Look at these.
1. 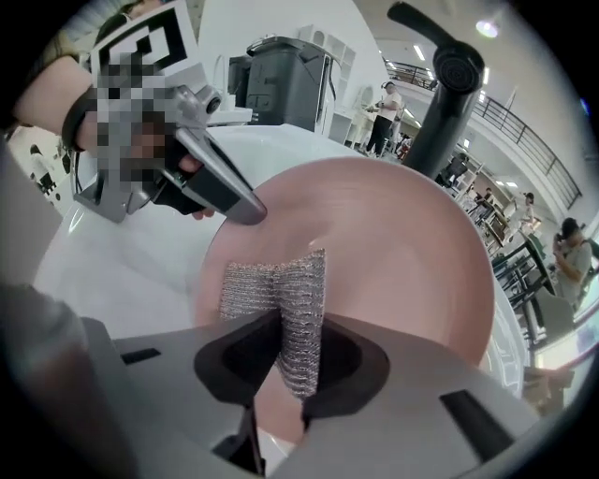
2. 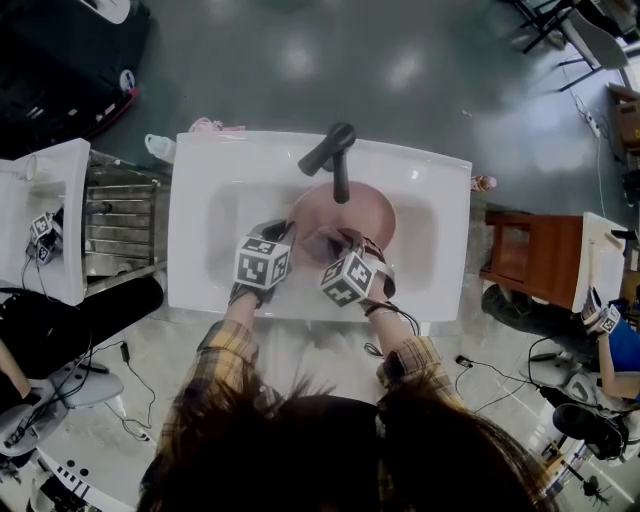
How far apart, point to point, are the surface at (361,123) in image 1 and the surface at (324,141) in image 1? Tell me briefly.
Close to 3.185 meters.
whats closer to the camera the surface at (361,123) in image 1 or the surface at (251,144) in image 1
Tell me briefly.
The surface at (251,144) in image 1 is the nearer one.
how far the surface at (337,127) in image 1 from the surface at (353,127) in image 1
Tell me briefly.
Estimated: 0.489 meters.
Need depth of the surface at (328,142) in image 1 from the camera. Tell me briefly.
0.239 meters from the camera.
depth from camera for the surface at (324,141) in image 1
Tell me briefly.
Approximately 0.241 meters.
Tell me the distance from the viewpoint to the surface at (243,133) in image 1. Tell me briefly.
0.242 meters or so.
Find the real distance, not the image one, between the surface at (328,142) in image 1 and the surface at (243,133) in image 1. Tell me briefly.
That's roughly 0.176 meters.
